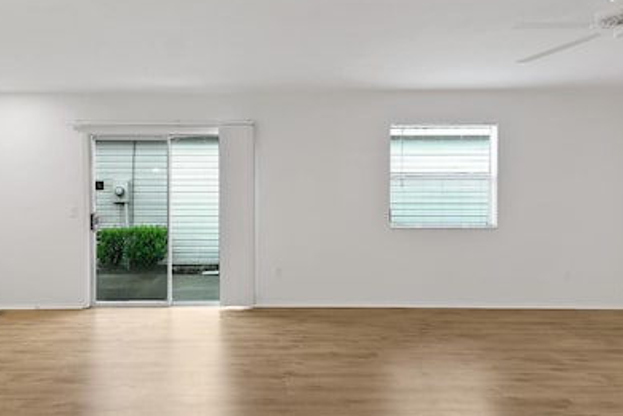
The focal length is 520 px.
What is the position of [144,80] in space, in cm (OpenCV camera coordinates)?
(-173, -131, 522)

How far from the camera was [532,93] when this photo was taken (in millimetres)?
6196

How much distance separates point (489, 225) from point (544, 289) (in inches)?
37.6

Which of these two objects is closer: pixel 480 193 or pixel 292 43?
pixel 292 43

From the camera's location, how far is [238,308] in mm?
5888

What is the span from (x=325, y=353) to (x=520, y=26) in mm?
2749

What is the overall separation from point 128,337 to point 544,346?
368 cm

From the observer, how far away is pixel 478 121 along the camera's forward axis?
20.4 feet

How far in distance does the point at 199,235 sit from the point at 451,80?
328 cm

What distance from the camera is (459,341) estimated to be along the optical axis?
468 centimetres

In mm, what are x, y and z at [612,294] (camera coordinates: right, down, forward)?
(3460, 1001, 6273)

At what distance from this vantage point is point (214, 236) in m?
6.11

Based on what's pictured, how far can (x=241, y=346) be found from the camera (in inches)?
172

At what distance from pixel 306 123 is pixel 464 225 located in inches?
87.3

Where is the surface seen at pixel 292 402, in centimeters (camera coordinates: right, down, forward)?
(-13, 121, 319)

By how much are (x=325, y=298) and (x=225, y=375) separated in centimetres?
253

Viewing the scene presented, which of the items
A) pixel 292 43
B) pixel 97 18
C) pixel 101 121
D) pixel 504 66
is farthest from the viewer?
pixel 101 121

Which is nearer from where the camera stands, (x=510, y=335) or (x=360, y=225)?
(x=510, y=335)

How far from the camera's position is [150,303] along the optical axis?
5.95 m

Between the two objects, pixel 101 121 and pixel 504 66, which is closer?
pixel 504 66

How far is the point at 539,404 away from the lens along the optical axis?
10.8ft

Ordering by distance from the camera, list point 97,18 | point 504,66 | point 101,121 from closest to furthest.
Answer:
1. point 97,18
2. point 504,66
3. point 101,121

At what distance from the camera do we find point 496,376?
3.78 meters
